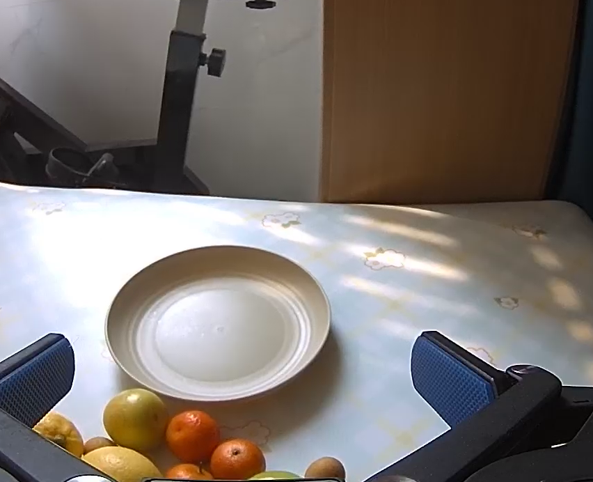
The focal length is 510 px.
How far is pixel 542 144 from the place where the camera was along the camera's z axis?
2.067 ft

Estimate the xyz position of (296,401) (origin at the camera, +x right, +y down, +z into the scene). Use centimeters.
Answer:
(0.2, 12.7, 40.1)

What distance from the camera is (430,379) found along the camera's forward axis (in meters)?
0.125

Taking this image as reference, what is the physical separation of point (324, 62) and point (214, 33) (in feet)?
2.139

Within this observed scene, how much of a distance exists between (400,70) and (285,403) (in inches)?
15.66

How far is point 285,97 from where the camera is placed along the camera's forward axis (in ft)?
3.996

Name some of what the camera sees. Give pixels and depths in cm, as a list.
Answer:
- bare plate (127, 313): 45.7 cm
- fruits (191, 438): 33.6 cm

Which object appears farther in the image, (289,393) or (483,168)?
(483,168)

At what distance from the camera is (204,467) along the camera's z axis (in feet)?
1.095

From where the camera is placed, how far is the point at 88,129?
1275mm

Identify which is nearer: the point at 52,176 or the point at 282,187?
the point at 52,176

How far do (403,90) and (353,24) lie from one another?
0.101 meters

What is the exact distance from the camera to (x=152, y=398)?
0.351 metres

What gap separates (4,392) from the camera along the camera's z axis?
9.0 centimetres

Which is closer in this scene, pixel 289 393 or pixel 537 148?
pixel 289 393

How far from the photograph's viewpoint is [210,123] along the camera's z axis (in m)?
1.258

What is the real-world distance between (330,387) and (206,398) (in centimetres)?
10.4

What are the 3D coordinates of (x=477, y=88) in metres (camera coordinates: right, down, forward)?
(0.224, -0.181, 0.590)
